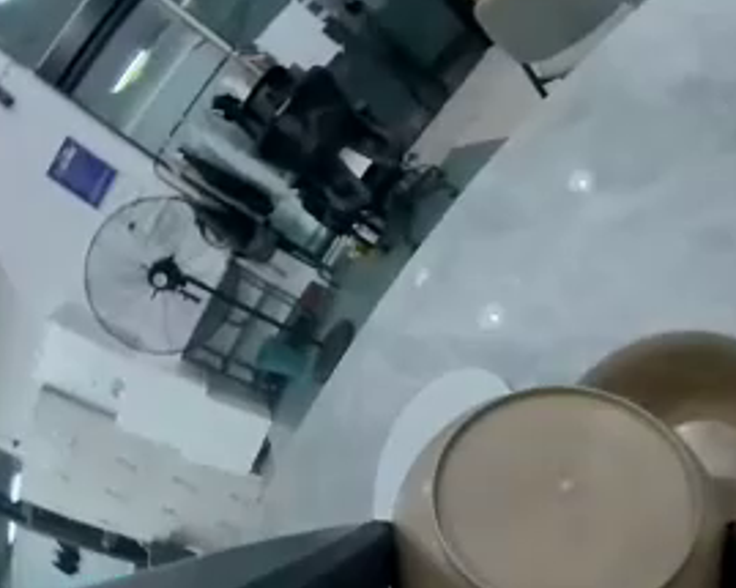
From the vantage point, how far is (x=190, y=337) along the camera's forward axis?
294.1 cm

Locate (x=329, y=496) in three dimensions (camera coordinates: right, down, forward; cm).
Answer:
(-4.8, 19.4, 39.9)

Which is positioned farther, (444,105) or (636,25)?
(444,105)

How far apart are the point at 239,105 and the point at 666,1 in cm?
276.5

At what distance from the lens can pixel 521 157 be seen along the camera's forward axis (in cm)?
39.8

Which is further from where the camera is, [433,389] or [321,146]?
[321,146]

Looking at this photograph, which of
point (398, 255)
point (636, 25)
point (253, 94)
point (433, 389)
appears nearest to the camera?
point (433, 389)

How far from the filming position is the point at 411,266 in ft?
1.546

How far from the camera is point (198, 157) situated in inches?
109.33

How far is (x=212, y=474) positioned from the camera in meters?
2.942

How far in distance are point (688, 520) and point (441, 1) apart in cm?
396.9

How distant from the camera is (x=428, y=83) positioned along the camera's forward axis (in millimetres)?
3344

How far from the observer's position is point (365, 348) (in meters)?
0.472

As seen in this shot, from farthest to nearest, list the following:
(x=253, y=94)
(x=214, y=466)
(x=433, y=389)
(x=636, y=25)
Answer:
1. (x=214, y=466)
2. (x=253, y=94)
3. (x=636, y=25)
4. (x=433, y=389)

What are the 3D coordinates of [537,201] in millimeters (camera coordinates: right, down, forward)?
(140, -84, 335)

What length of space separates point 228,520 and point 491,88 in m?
3.689

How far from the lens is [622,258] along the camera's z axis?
0.225m

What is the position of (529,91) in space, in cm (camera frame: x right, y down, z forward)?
(86.9, -124.9, 225.1)

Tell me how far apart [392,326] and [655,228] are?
28.5 centimetres

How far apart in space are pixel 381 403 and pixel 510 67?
3.096m

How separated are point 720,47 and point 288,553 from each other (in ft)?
1.422

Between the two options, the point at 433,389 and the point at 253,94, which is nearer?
the point at 433,389

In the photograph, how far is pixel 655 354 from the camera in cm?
13.1
